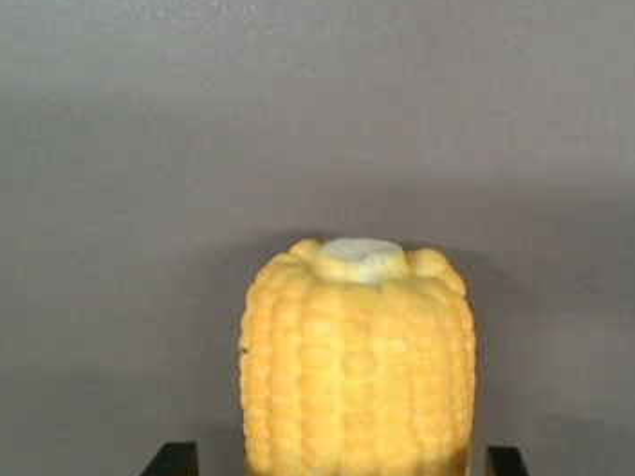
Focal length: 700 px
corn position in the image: (356, 439)
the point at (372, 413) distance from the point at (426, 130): 0.07m
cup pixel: Cup not found
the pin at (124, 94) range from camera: Not in this picture
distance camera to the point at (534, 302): 0.17m
